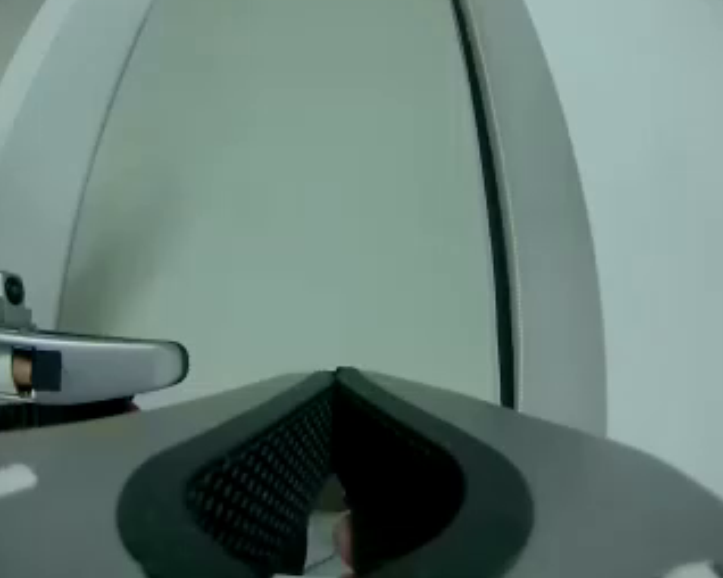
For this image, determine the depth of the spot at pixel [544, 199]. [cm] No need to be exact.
44 cm
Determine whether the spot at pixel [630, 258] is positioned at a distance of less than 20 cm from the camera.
no
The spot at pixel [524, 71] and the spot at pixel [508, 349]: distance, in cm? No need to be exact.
44 cm
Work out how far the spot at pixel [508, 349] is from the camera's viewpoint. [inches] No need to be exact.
21 in
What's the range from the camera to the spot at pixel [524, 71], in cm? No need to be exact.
43 cm
